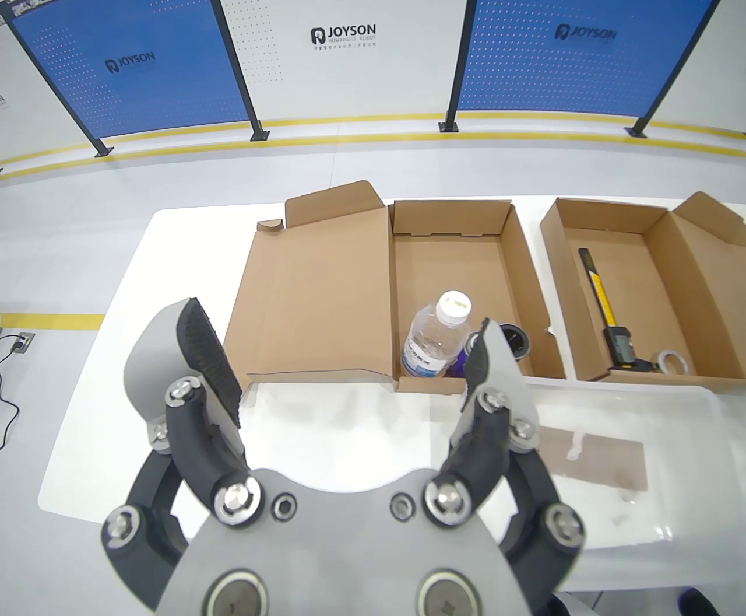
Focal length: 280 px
The white cap located at column 454, row 304 is roughly 3 centimeters across.
The z-distance from the camera to the bottle located at column 439, row 332 is 29 centimeters.
